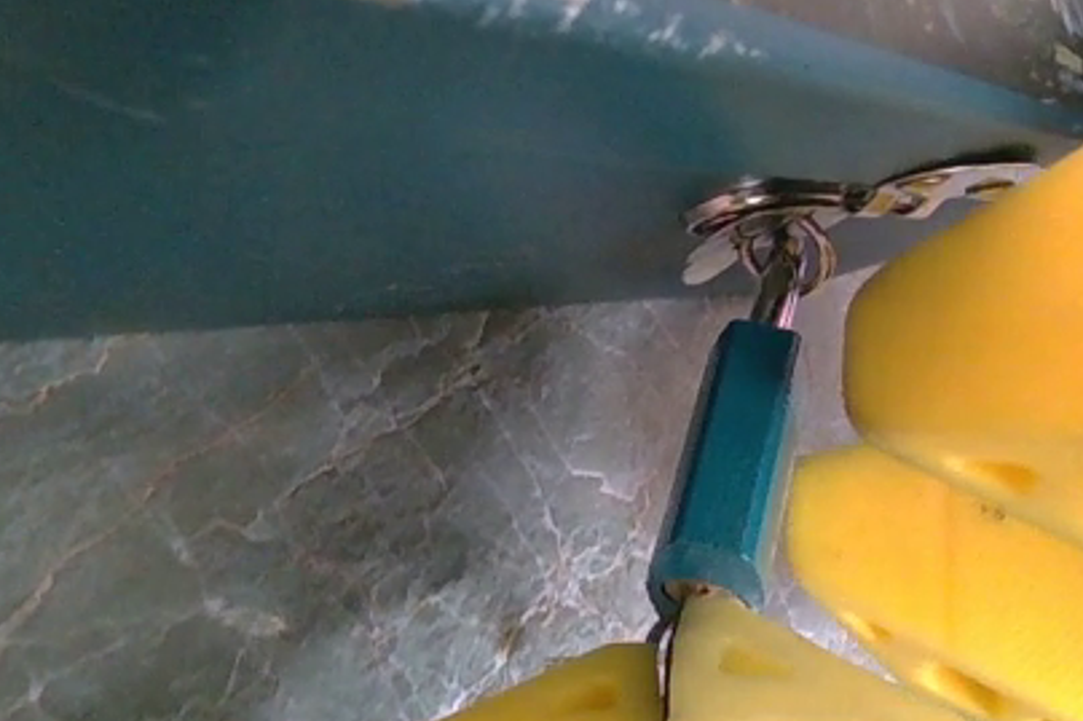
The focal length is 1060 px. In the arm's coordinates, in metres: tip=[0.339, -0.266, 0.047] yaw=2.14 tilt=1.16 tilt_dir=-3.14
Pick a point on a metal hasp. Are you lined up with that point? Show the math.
Metal hasp: pixel (778, 207)
Where the gripper would land if lowered straight down: (665, 671)
Gap right in the picture ≈ -0.002 m
Gap up in the picture ≈ 0.040 m
Picture right, in the arm's axes = (cos(yaw), sin(yaw)) = (cos(2.14), sin(2.14)) = (-0.539, 0.842)
Picture up, in the arm's axes = (-sin(yaw), cos(yaw)) = (-0.842, -0.539)
Move = gap right × picture right + gap up × picture up = -0.002 × (-0.539, 0.842) + 0.040 × (-0.842, -0.539) = (-0.033, -0.023) m
New position = tip + move = (0.339, -0.266) + (-0.033, -0.023) = (0.306, -0.289) m
Length of the move = √((-0.033)² + (-0.023)²) = 0.040 m
Lined up (within 0.02 m)? 0.040 ≥ 0.02, so no
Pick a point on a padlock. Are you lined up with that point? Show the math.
Padlock: pixel (725, 454)
Where the gripper would land if lowered straight down: (665, 671)
Gap right in the picture ≈ 0.000 m
Gap up in the picture ≈ 0.019 m
Picture right, in the arm's axes = (cos(yaw), sin(yaw)) = (cos(2.14), sin(2.14)) = (-0.539, 0.842)
Picture up, in the arm's axes = (-sin(yaw), cos(yaw)) = (-0.842, -0.539)
Move = gap right × picture right + gap up × picture up = 0.000 × (-0.539, 0.842) + 0.019 × (-0.842, -0.539) = (-0.016, -0.010) m
New position = tip + move = (0.339, -0.266) + (-0.016, -0.010) = (0.323, -0.276) m
Length of the move = √((-0.016)² + (-0.010)²) = 0.019 m
Lined up (within 0.02 m)? 0.019 < 0.02, so yes
